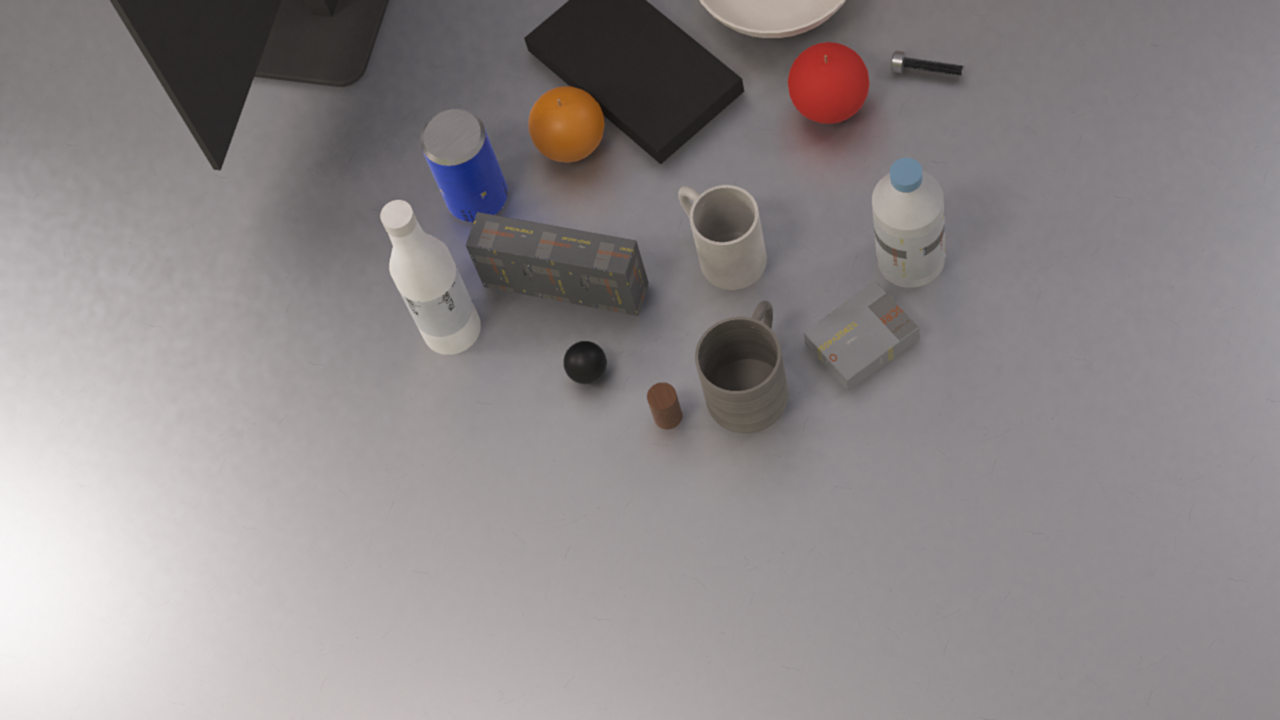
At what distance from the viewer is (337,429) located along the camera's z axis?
212.8 cm

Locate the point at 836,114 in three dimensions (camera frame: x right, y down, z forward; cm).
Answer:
(19.9, -24.8, 215.9)

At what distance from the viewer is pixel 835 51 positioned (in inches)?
84.77

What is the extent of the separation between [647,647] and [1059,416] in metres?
0.447

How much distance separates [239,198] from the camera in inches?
89.25

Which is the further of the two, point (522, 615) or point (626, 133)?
point (626, 133)

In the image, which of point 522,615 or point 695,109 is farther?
point 695,109

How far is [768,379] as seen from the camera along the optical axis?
1.986 m

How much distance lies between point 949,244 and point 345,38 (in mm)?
702

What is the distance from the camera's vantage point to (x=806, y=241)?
214.7 centimetres

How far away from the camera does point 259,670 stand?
202.6 cm

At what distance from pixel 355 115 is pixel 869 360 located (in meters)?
0.636

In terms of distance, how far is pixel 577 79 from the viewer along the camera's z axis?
7.353 feet

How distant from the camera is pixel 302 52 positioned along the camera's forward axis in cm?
232.8

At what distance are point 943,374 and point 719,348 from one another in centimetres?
21.8

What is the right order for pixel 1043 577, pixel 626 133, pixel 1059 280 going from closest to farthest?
pixel 1043 577
pixel 1059 280
pixel 626 133

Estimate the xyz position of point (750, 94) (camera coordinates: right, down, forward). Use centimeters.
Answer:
(11.6, -27.8, 223.4)
